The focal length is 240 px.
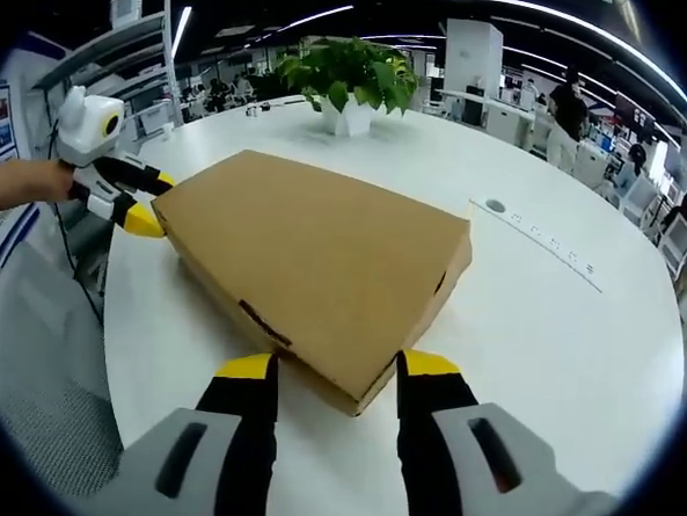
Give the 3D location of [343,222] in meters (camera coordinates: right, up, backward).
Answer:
(0.000, 0.025, -0.166)

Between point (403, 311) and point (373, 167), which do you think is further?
point (373, 167)

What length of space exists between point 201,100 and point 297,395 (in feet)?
19.77

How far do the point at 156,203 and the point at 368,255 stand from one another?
0.767ft

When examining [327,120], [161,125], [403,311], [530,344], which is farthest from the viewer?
[161,125]

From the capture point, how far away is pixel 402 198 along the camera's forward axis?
0.19 metres

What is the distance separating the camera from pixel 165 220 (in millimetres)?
183

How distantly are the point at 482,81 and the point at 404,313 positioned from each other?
18.473 feet

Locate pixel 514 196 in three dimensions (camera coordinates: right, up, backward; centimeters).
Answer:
(34.6, 11.9, -39.1)

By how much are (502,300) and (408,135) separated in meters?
0.58

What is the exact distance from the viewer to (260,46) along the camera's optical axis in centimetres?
420.4

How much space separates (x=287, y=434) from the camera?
145 millimetres

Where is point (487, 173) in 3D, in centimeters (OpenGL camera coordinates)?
(32.8, 18.8, -46.2)

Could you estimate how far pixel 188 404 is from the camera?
0.15 meters

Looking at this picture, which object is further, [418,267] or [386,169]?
[386,169]

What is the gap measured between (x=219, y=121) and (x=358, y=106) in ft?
2.79

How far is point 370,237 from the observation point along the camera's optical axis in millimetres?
155

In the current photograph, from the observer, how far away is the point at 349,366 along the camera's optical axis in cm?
9.6

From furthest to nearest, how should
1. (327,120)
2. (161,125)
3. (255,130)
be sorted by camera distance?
(161,125) → (255,130) → (327,120)

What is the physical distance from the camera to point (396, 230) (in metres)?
0.16

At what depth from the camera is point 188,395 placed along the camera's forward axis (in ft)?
0.51

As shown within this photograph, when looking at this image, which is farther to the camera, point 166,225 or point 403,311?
point 166,225
